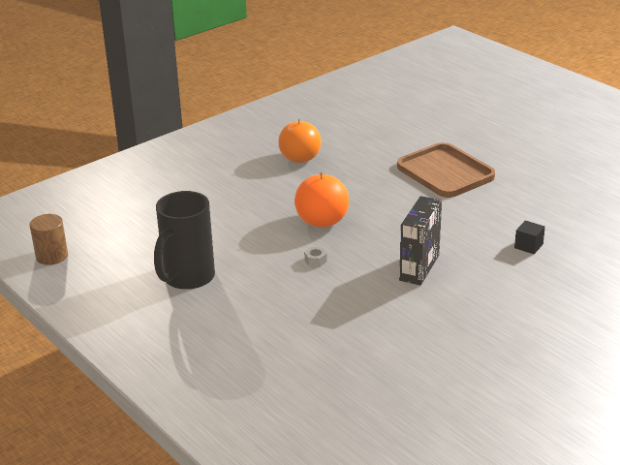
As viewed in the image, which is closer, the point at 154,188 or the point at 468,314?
the point at 468,314

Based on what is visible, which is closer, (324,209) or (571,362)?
(571,362)

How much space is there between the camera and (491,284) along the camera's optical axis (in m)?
1.398

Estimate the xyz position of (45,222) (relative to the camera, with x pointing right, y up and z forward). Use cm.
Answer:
(-34.5, 1.3, 144.3)

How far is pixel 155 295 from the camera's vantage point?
139.2cm

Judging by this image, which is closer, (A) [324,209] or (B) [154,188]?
(A) [324,209]

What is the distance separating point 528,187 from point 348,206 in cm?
27.9

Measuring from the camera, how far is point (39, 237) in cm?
143.2

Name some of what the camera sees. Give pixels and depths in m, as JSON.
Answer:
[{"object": "tray", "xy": [446, 170], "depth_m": 1.637}, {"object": "block", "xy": [529, 236], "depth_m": 1.443}]

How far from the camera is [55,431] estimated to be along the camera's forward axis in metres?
2.071

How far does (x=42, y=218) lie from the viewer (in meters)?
1.451

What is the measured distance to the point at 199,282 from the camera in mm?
1402

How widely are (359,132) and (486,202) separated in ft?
0.915

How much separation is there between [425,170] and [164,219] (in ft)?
1.499

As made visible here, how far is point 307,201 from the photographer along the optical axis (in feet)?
4.855

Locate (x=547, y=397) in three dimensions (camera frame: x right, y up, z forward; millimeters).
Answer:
(261, -181, 1217)

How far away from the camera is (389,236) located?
1495 mm

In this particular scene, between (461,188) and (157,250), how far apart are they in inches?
18.68
